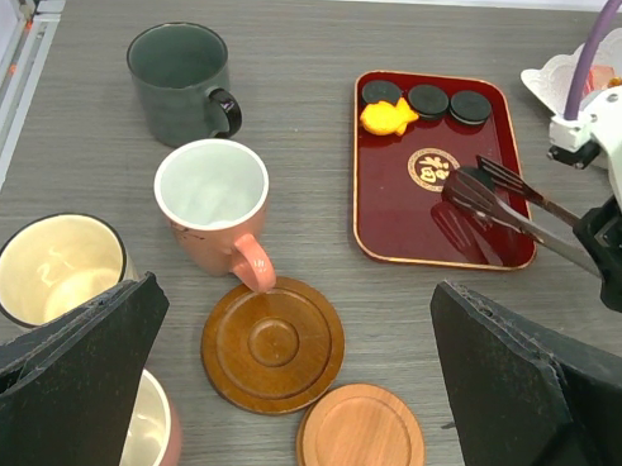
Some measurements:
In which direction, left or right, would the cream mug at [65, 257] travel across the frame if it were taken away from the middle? Left
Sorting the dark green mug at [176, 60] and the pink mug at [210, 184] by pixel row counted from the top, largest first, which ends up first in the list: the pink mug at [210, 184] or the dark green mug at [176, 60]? The pink mug
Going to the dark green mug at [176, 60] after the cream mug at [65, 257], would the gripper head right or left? Right
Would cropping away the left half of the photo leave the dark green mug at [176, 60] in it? No
